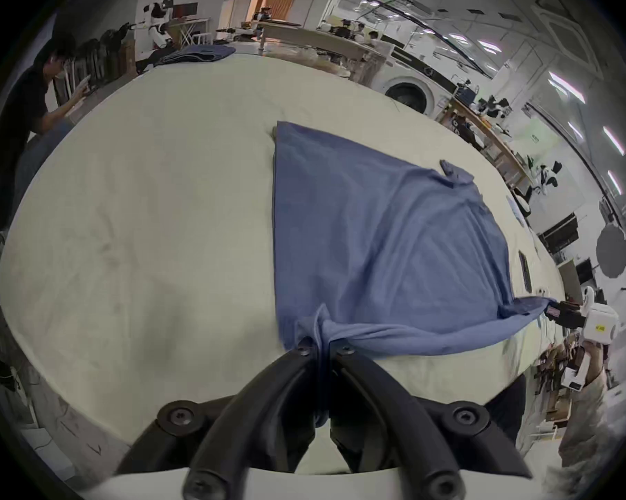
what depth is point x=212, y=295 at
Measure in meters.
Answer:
0.174 m
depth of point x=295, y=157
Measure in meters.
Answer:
0.283 m
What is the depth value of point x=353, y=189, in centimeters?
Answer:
29.2 cm
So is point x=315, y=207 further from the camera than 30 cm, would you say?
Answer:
no
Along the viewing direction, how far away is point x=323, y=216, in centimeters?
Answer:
25.4 cm
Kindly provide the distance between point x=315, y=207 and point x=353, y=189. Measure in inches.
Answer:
3.1 in
